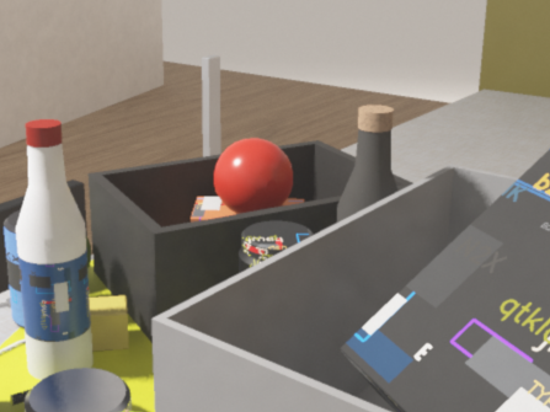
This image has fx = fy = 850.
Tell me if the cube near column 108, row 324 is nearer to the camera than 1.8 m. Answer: Yes.
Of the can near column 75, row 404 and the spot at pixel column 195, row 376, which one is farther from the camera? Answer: can near column 75, row 404
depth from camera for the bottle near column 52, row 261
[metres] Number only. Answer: 0.709
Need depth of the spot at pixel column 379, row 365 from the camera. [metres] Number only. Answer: 0.549
